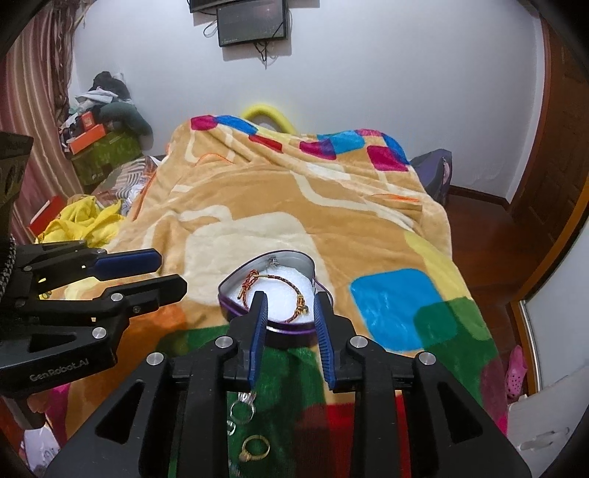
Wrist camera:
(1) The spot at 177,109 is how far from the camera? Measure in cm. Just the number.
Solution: 126.3
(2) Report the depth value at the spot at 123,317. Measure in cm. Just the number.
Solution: 8.5
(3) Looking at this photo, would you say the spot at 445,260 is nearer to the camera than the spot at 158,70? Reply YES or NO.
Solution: YES
